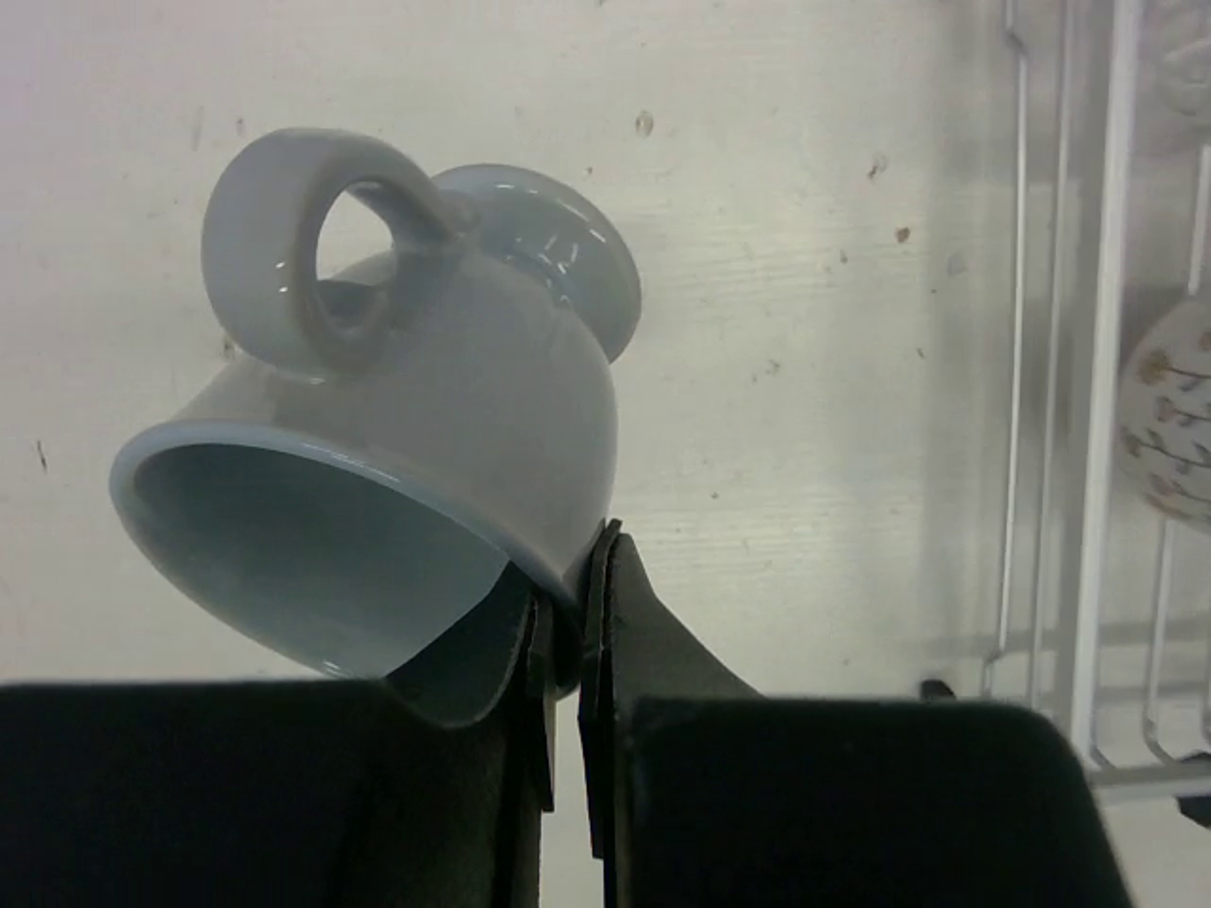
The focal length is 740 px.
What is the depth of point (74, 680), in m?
0.323
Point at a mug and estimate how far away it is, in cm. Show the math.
Position in the image: (1166, 377)
Endpoints: (1163, 318), (1163, 511)
Span in pixels = 511 - 318 = 193 px
Actual span ≈ 6.4 cm
Depth = focal length · actual span / span in pixels = 740 · 6.4 / 193 = 24.5 cm
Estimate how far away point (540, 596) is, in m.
0.107
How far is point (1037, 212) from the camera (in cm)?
28.2
